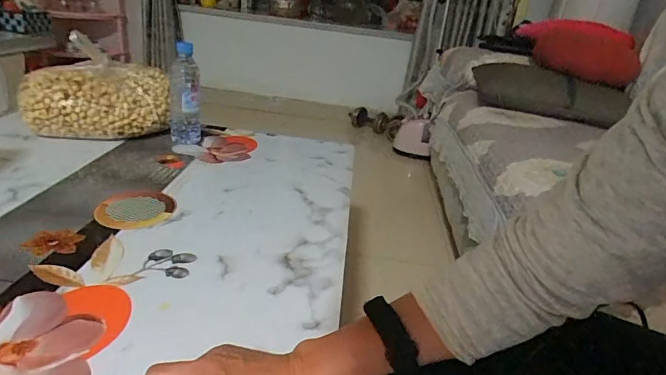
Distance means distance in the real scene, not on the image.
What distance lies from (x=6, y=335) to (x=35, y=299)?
5.5 centimetres

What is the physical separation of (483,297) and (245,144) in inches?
30.43

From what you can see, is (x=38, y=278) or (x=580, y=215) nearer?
(x=580, y=215)

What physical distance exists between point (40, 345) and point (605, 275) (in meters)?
0.509

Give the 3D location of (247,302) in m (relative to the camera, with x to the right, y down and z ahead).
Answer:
(-0.103, 0.137, 0.520)

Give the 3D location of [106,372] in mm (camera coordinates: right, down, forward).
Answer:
(-213, 174, 410)

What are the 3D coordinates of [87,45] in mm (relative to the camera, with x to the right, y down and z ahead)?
(-488, -283, 866)

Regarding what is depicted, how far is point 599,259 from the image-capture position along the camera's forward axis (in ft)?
1.039

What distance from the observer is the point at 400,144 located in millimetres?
2695

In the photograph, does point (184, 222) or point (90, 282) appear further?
point (184, 222)

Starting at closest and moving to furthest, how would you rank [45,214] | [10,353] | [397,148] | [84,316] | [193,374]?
[193,374] < [10,353] < [84,316] < [45,214] < [397,148]

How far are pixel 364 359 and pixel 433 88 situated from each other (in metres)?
2.231

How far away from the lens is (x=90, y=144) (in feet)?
3.082

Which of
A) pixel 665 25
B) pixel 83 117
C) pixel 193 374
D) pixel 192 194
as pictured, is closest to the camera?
pixel 193 374

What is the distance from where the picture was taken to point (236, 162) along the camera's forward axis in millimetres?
938

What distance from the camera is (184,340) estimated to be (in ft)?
1.492

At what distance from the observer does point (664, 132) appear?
0.868 feet

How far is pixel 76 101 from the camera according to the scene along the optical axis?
2.941 ft

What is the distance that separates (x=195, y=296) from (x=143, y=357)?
0.102 m

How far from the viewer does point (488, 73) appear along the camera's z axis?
2037 millimetres

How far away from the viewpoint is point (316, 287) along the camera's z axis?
56.4 cm

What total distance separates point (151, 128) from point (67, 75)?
0.637 feet

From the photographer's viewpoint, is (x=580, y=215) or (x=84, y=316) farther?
(x=84, y=316)
